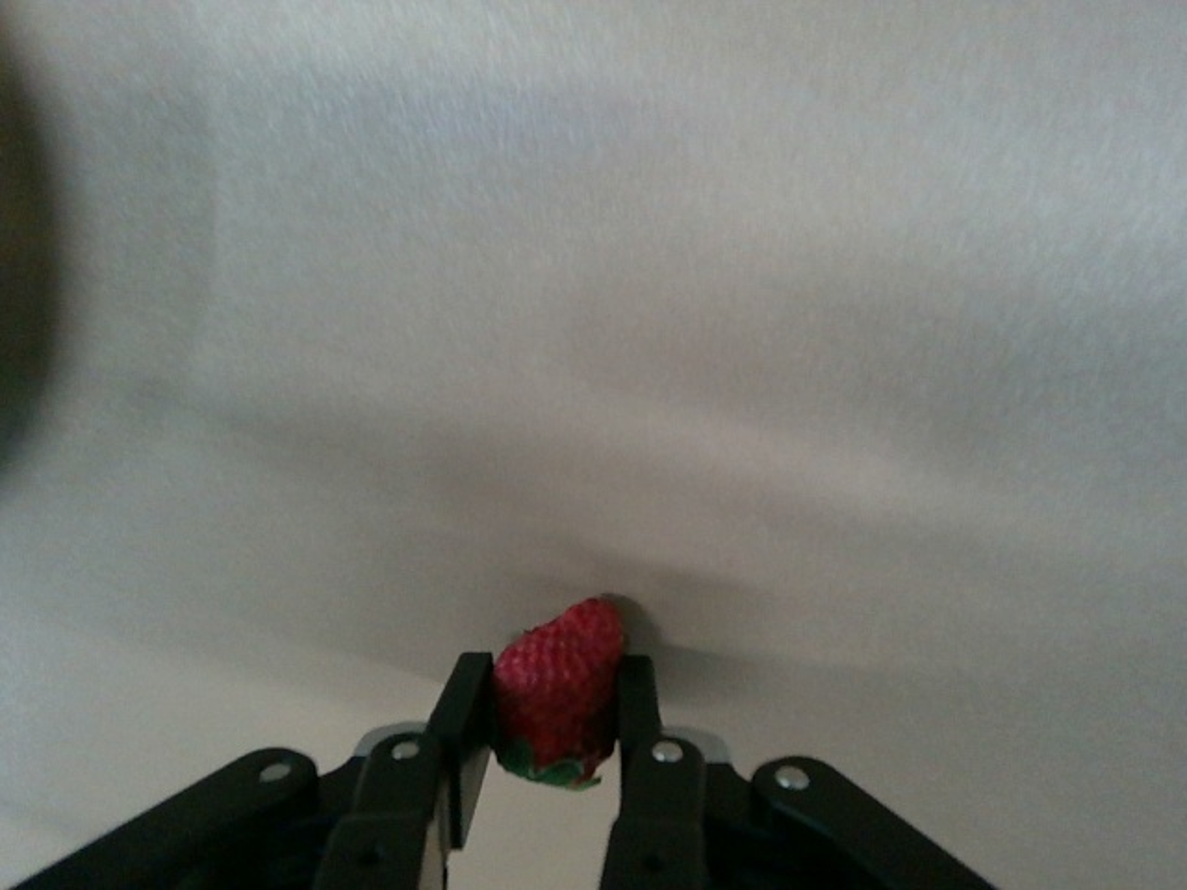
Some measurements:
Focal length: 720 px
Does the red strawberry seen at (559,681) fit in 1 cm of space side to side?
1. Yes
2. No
2.
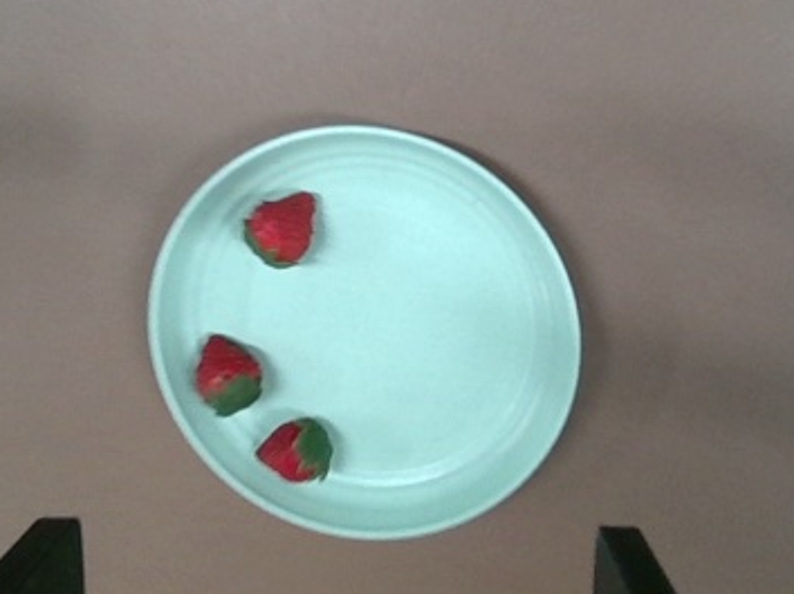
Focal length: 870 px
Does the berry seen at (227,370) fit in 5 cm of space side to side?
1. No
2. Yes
2.
